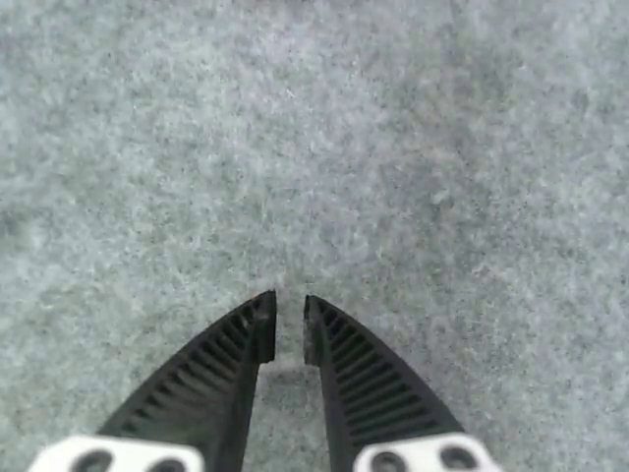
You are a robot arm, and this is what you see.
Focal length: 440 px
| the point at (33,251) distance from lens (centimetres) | 12.7 |
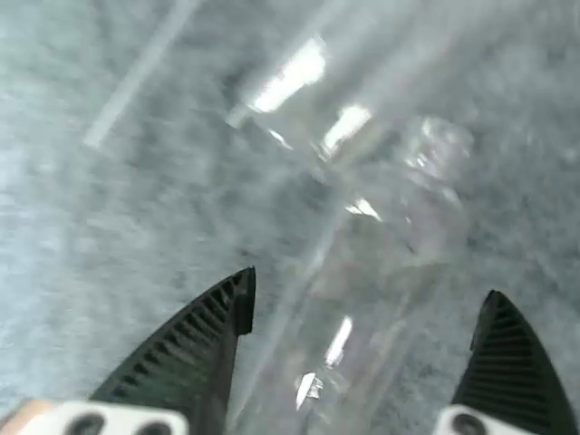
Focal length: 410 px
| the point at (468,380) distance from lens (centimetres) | 8.5 |
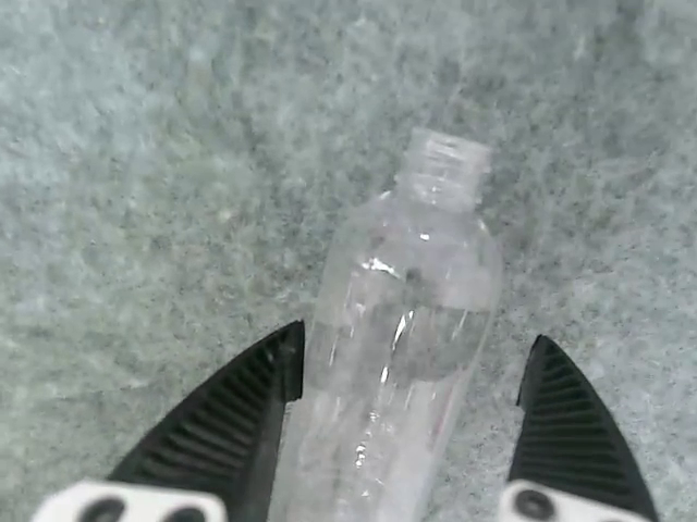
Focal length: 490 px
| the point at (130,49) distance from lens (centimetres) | 12.2 |
